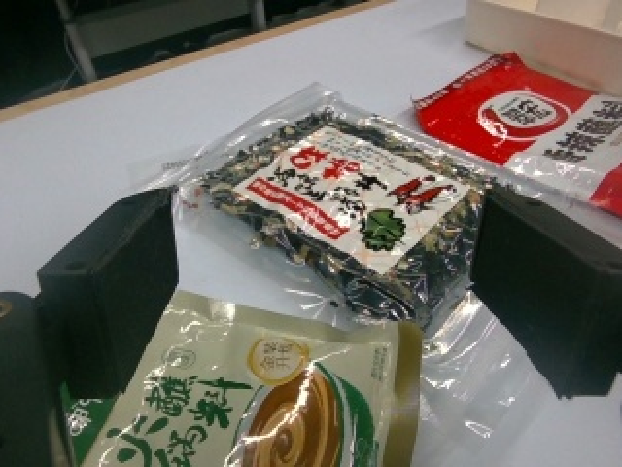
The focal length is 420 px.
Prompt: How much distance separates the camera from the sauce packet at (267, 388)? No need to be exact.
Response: 181 mm

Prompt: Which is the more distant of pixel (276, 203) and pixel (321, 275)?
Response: pixel (276, 203)

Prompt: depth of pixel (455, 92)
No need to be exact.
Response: 385 mm

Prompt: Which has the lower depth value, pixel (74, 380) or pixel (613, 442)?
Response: pixel (74, 380)

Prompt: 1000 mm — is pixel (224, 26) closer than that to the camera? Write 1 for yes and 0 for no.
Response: 0

